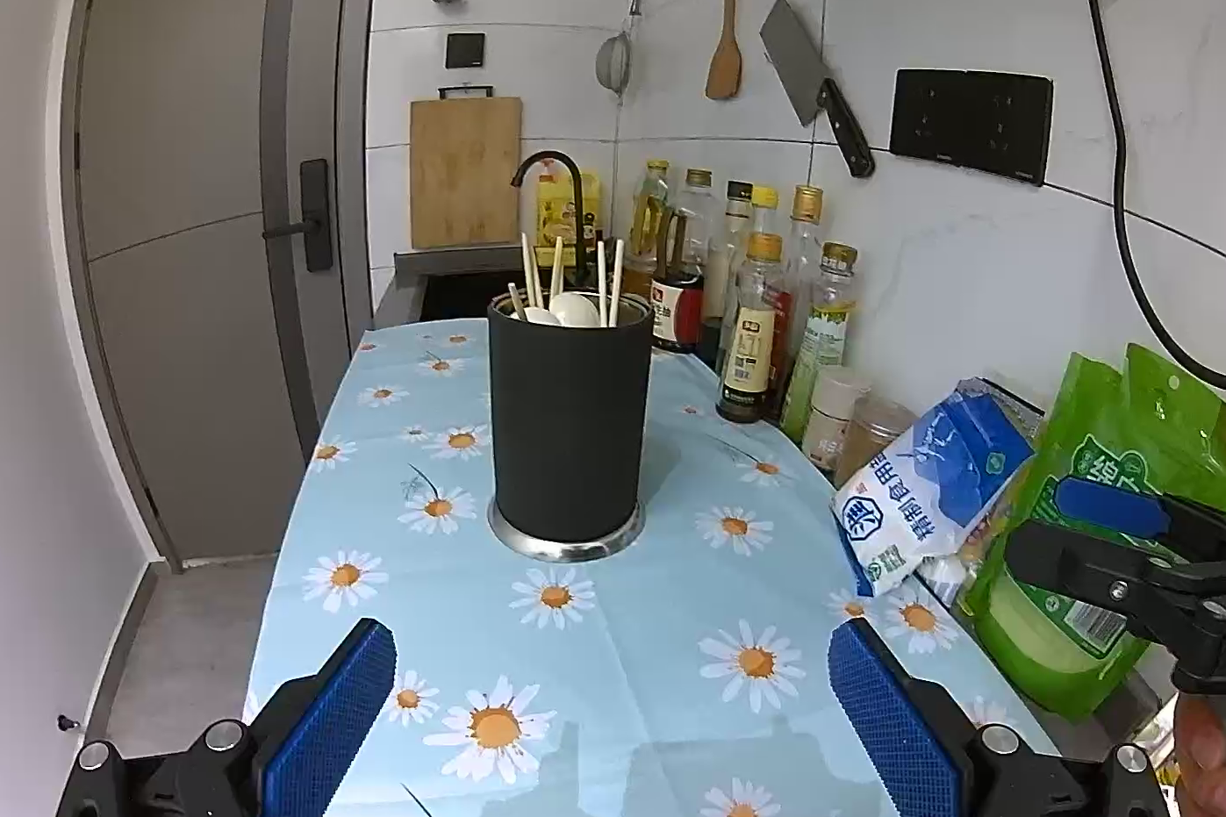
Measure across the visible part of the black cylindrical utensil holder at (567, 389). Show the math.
Real span ≈ 10.0 cm
Opposite edges: (492, 427), (643, 428)
Span in the image = √((643 − 492)² + (428 − 427)²) = 151 px
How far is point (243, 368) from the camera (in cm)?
118.1
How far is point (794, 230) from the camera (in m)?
0.50
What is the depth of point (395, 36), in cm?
84.9
